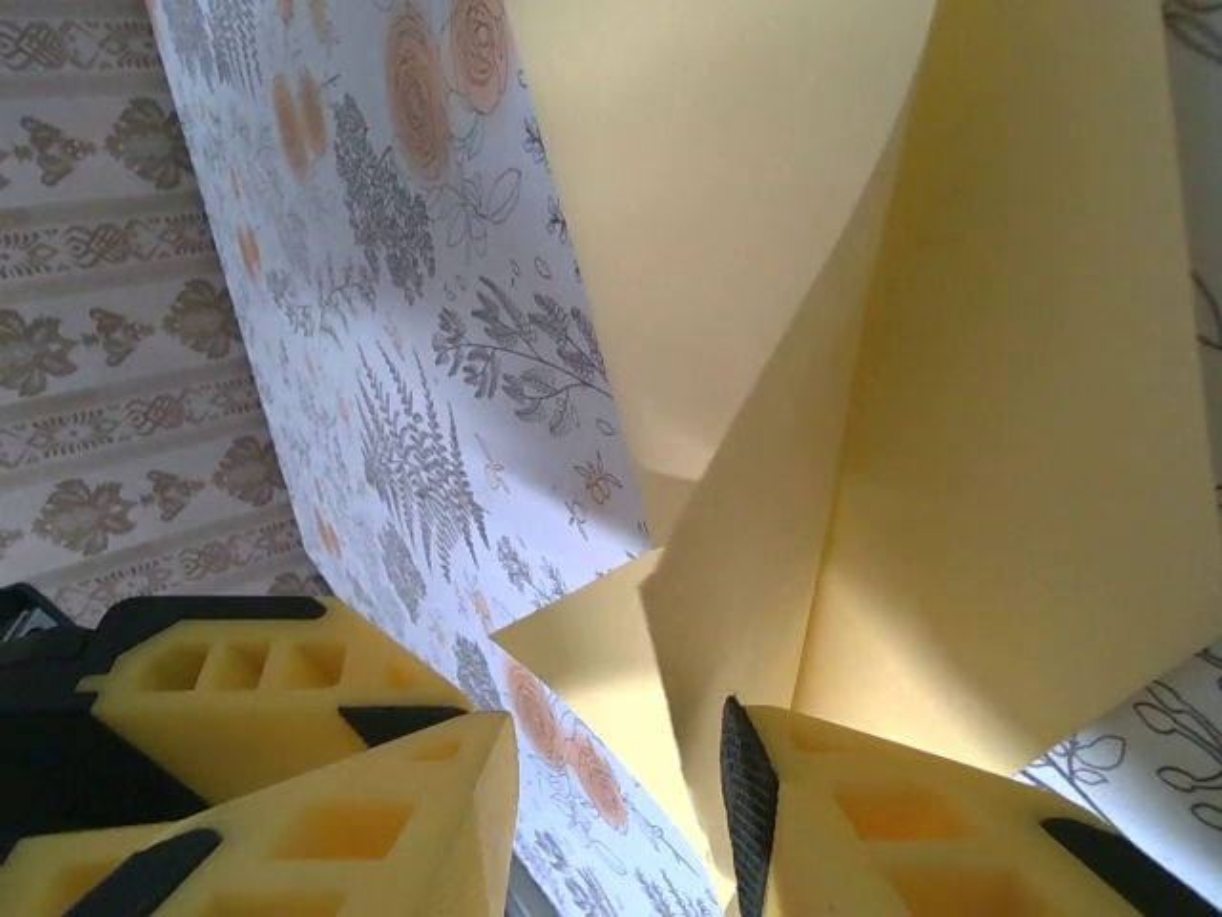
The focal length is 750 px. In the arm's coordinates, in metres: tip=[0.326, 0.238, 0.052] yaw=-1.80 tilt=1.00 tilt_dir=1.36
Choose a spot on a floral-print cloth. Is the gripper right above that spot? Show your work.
Floral-print cloth: pixel (367, 144)
Going straight down, the gripper lands at: (722, 691)
Offset right in the picture ≈ -0.196 m
Offset up in the picture ≈ 0.060 m
Picture right, in the arm's axes = (cos(yaw), sin(yaw)) = (cos(-1.80), sin(-1.80)) = (-0.227, -0.974)
Picture up, in the arm's axes = (-sin(yaw), cos(yaw)) = (0.974, -0.227)
Move = offset right × picture right + offset up × picture up = -0.196 × (-0.227, -0.974) + 0.060 × (0.974, -0.227) = (0.103, 0.177) m
Target = tip + move = (0.326, 0.238) + (0.103, 0.177) = (0.429, 0.415) m
Distance to move = √(0.103² + 0.177²) = 0.205 m
Lined up (within 0.02 m)? 0.205 ≥ 0.02, so no
